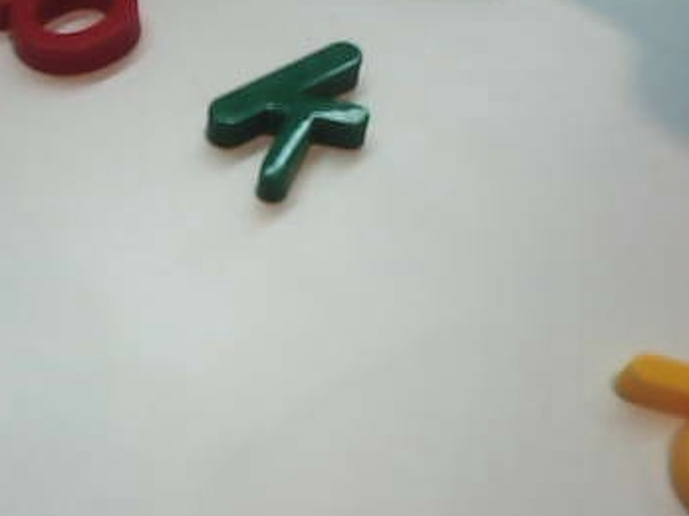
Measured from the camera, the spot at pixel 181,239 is 14.2 cm away.
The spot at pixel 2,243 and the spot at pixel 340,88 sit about 6.5 cm from each other.
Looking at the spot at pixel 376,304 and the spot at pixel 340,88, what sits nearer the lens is the spot at pixel 376,304.
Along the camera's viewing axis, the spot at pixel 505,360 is 13.9 cm out.
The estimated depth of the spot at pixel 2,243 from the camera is 13.6 cm.
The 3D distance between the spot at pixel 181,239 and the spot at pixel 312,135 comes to 3.0 cm.
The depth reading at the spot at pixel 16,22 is 15.6 cm.
